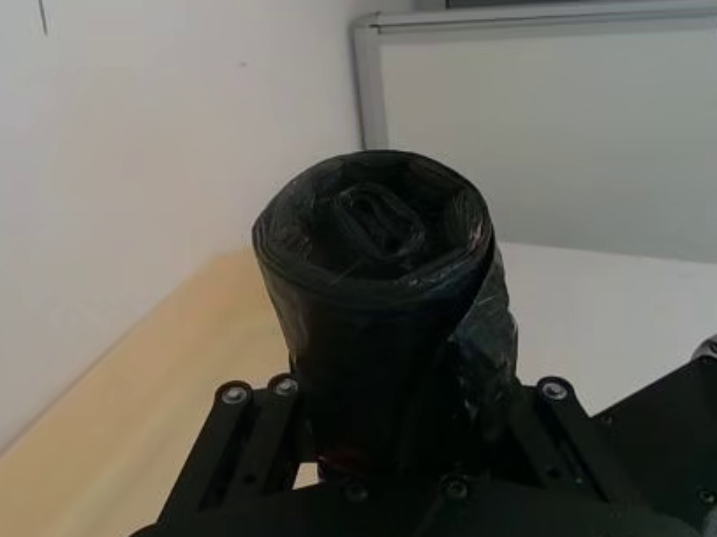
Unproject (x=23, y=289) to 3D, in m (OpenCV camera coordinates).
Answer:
(-0.218, 0.014, 0.452)

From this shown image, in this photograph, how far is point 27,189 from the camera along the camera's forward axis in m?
0.44

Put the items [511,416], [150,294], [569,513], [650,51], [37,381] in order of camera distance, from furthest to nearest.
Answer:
[650,51] → [150,294] → [37,381] → [511,416] → [569,513]

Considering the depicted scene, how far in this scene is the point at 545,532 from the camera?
114 millimetres

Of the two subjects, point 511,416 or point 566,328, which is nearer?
point 511,416

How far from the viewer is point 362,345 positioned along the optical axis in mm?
126

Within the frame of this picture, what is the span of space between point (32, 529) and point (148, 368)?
0.15 meters

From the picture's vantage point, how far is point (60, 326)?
486 mm

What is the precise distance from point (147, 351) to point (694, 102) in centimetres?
62.5

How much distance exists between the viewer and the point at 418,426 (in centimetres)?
14.0

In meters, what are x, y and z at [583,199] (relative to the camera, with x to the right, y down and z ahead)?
(0.273, -0.083, 0.835)

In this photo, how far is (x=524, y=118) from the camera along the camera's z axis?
81.7cm

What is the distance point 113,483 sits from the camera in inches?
20.49

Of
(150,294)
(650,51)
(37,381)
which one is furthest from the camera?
(650,51)

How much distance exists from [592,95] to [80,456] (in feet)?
2.10

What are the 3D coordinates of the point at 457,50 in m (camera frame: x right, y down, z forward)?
(0.116, -0.255, 0.808)

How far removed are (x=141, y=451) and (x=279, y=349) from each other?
0.525ft

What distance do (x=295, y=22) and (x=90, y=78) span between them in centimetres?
29.4

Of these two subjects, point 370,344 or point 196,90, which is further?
point 196,90

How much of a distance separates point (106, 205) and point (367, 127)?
46.0 cm

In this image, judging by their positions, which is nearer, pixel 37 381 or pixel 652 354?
pixel 37 381

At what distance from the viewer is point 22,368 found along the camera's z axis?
1.510 ft

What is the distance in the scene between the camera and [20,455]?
0.45 meters
